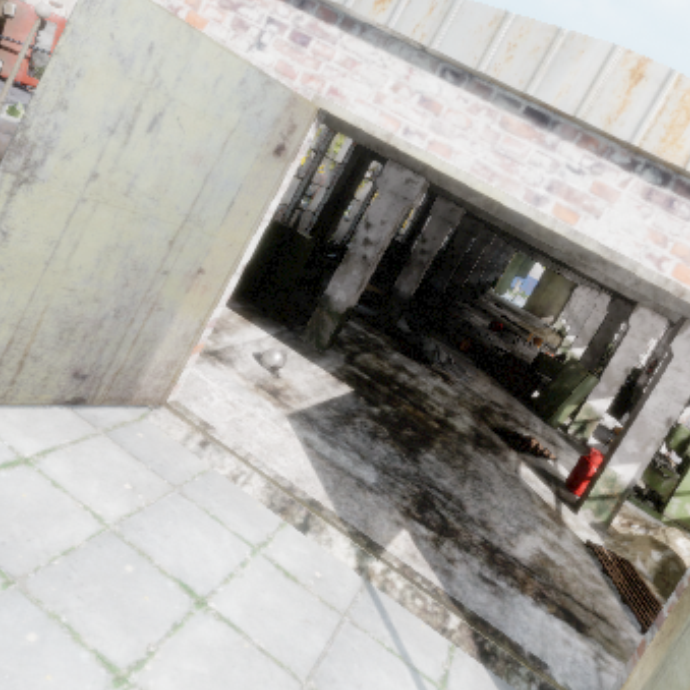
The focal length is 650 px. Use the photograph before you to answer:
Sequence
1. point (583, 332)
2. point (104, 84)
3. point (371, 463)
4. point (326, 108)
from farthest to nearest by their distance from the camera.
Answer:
point (583, 332) → point (371, 463) → point (326, 108) → point (104, 84)

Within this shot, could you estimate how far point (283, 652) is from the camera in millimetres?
5538

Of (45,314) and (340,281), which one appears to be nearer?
(45,314)

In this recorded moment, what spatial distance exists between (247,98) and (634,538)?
10.1 metres

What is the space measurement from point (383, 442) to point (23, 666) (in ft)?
21.4

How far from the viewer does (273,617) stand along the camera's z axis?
5824 mm

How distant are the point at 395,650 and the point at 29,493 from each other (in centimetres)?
343

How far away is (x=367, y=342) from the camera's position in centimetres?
1557

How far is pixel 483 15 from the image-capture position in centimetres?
601

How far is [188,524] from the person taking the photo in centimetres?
633

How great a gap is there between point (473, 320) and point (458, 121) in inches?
927

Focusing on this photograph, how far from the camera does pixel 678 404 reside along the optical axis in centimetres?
1116

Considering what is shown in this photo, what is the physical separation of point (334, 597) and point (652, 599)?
229 inches

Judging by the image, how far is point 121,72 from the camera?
5.14 metres

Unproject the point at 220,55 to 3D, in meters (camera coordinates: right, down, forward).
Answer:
(-1.13, -2.65, 5.66)

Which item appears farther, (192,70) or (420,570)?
(420,570)

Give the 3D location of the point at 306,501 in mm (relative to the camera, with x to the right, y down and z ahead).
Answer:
(-406, 1664, 7555)

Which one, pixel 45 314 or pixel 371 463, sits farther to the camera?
pixel 371 463

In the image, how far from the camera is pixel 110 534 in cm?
570

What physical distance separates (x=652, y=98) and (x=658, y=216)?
111 centimetres

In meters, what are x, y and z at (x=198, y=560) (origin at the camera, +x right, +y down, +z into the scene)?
(-1.24, 1.79, 5.96)

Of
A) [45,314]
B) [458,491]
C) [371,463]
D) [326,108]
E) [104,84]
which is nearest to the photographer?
[104,84]

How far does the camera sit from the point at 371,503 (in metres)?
8.31
